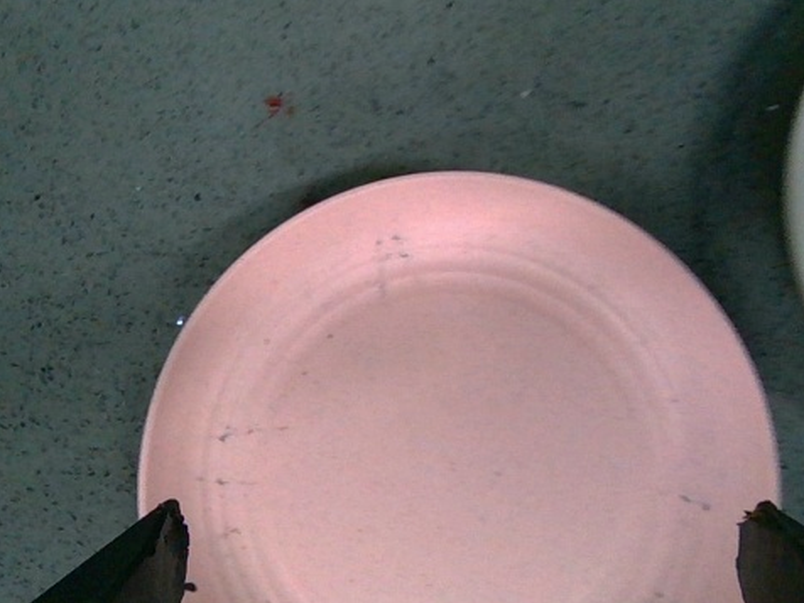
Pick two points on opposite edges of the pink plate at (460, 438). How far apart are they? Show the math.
Real span ≈ 22.2 cm
Edges: (141, 476), (777, 476)
Span in the image = 777 − 141 = 636 px
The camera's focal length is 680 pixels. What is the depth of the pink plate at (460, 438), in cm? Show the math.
Depth = focal length × real span / span in the image = 680 × 22.2 / 636 = 23.7 cm
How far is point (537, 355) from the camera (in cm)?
26.1
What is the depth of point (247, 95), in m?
0.271
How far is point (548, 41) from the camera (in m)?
0.274
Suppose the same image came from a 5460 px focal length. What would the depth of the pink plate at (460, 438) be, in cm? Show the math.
Depth = focal length × real span / span in the image = 5460 × 22.2 / 636 = 190.6 cm
